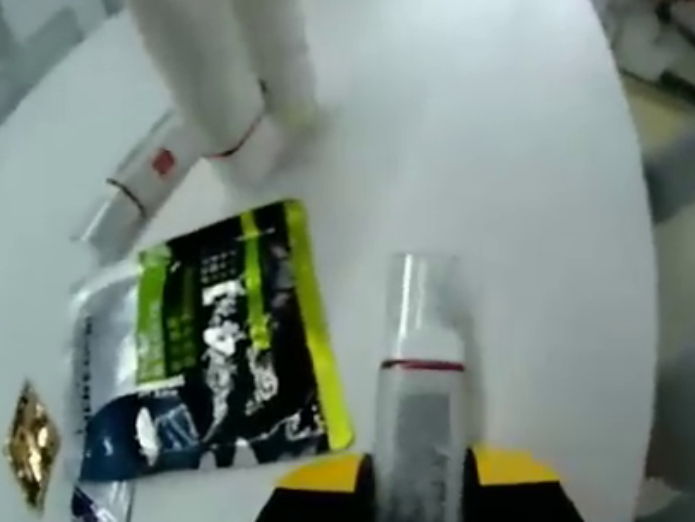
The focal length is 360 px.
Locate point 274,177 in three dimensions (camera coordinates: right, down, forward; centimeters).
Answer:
(-4.1, -4.6, 19.4)

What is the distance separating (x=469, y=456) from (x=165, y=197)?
0.692 ft

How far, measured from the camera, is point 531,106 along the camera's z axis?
7.92 inches

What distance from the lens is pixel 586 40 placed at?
0.839ft

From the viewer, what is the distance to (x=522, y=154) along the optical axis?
7.07 inches

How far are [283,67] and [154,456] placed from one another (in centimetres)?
19.4

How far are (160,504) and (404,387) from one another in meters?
0.123

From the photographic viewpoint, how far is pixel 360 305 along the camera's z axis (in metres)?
0.149

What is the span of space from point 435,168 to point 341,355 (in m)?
0.106

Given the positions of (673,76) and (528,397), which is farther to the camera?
(673,76)

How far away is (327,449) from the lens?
0.397 feet

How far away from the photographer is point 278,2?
14.1cm

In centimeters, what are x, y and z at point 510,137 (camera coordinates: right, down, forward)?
(9.2, -7.4, 18.8)

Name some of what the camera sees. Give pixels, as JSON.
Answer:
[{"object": "clear bottle", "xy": [421, 433]}]

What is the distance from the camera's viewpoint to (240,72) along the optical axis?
14.6 centimetres

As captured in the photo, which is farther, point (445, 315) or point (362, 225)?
point (362, 225)

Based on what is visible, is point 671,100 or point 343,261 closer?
point 343,261

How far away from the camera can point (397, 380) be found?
0.103 m
